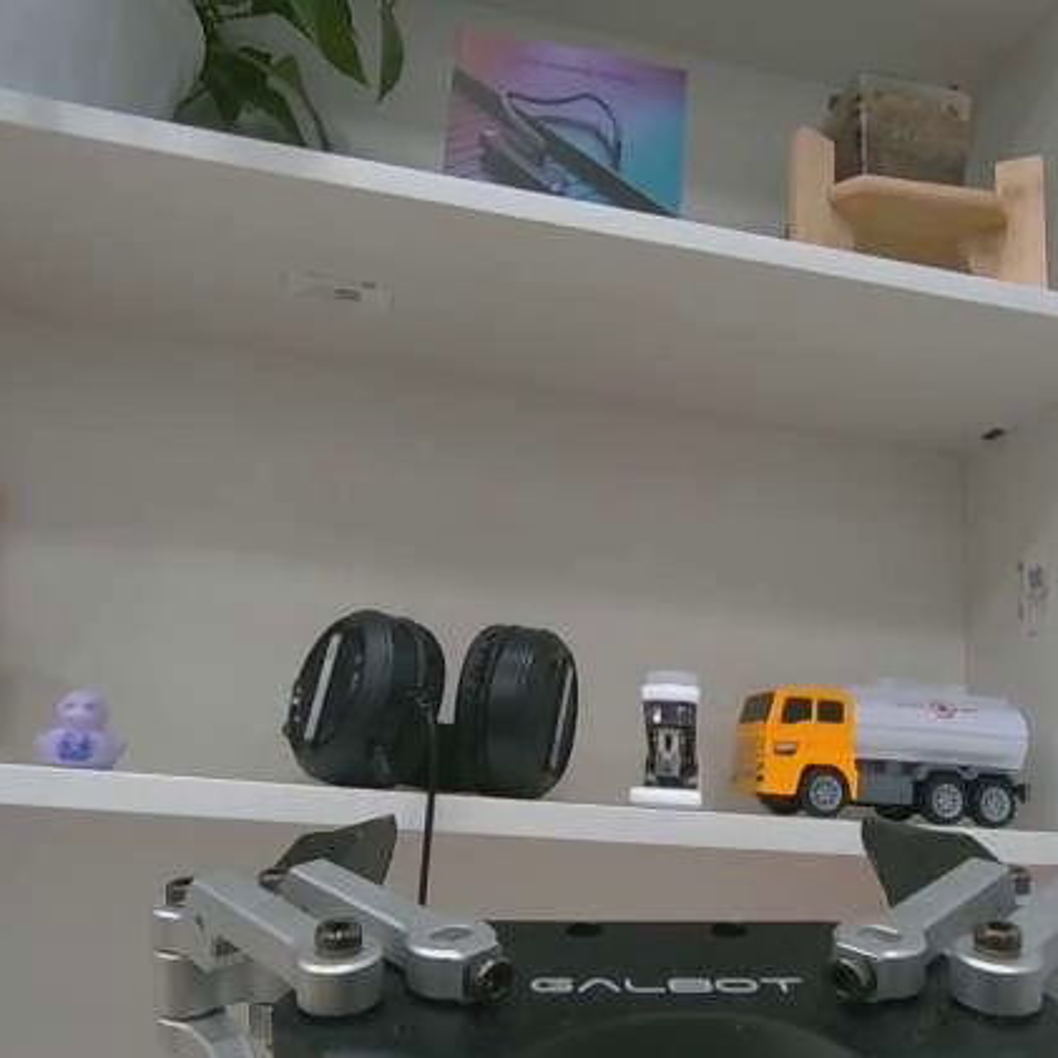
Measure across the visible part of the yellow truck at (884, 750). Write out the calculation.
True span ≈ 20.1 cm
Edge pixels: (736, 741), (1025, 759)
Span in the image = √((1025 − 736)² + (759 − 741)²) = 290 px
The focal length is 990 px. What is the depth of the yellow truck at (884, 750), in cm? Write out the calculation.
Depth = focal length × true span ÷ span in the image = 990 × 20.1 ÷ 290 = 68.6 cm
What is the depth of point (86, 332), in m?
0.729
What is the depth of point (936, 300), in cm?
61.9
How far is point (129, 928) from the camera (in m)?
0.667
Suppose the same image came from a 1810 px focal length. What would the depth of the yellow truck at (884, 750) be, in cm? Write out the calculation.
Depth = focal length × true span ÷ span in the image = 1810 × 20.1 ÷ 290 = 125.5 cm
